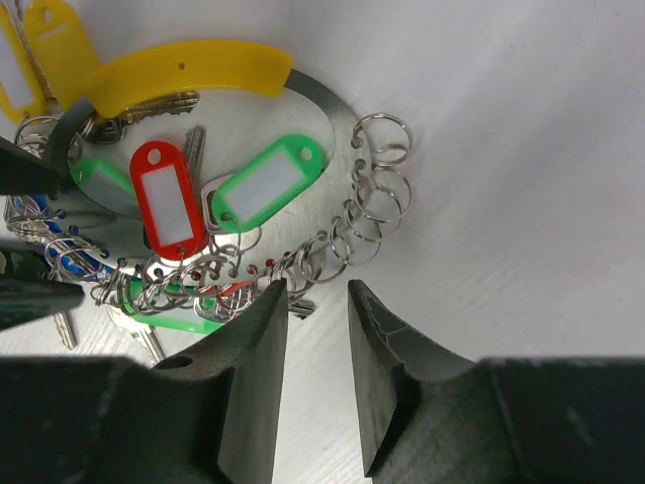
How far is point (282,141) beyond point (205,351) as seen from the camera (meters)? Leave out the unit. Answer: 0.071
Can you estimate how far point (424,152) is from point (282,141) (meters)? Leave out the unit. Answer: 0.054
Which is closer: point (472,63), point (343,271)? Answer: point (472,63)
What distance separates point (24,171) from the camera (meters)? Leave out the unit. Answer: 0.139
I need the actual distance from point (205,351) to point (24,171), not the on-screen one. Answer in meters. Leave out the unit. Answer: 0.111
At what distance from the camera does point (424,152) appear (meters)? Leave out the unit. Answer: 0.150
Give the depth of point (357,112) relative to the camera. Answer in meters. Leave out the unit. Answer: 0.149
